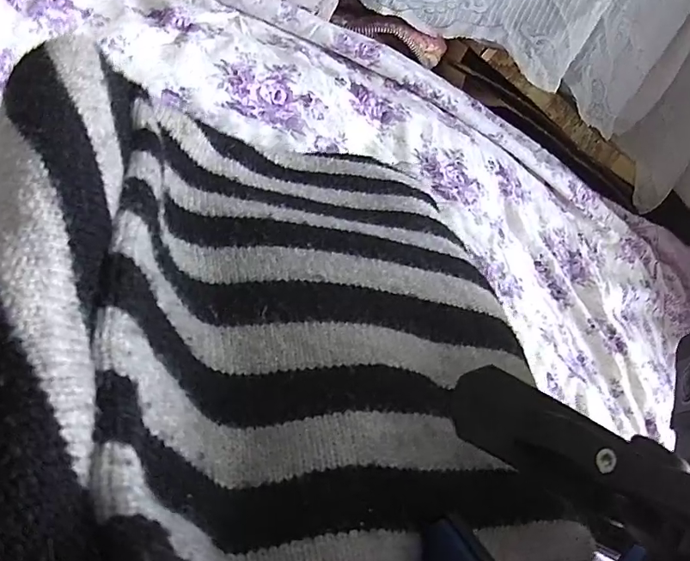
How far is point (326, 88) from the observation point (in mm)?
373

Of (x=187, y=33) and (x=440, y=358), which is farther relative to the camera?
(x=187, y=33)

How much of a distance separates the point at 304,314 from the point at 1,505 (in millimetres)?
93

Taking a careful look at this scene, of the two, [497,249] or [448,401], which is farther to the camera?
[497,249]

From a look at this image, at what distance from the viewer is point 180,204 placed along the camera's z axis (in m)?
0.15

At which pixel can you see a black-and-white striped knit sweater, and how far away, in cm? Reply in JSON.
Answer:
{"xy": [209, 414], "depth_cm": 10.5}

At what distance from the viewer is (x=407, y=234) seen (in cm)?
19.1

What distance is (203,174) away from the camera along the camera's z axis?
0.546 ft

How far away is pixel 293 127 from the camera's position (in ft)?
1.11

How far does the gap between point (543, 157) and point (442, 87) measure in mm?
160

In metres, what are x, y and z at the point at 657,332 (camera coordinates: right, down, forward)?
(0.407, 0.043, 0.594)

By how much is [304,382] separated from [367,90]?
0.33 meters

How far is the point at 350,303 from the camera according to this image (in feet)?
0.48

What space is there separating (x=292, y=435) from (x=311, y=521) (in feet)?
0.07

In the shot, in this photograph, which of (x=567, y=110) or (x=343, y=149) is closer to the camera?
(x=343, y=149)

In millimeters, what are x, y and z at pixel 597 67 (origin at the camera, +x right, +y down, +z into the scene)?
(360, -298, 627)

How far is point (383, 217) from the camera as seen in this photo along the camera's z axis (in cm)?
19.6

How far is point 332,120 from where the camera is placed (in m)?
0.37
